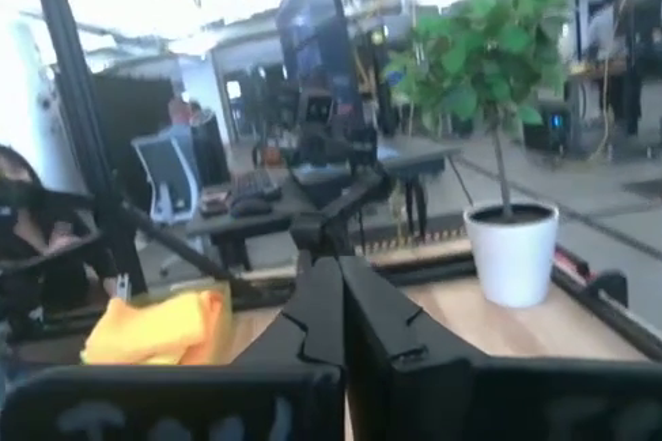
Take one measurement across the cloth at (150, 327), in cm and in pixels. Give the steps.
True size: about 16.7 cm
Opposite edges: (95, 327), (216, 327)
Size in pixels = 216 - 95 = 121 px
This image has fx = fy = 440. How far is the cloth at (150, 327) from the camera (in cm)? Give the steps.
Depth = focal length * true size / size in pixels = 440 * 16.7 / 121 = 60.7 cm
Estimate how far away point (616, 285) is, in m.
0.634
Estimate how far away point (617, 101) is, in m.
4.338
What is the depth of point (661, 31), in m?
4.029
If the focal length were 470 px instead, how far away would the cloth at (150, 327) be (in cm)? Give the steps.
Depth = focal length * true size / size in pixels = 470 * 16.7 / 121 = 64.9 cm
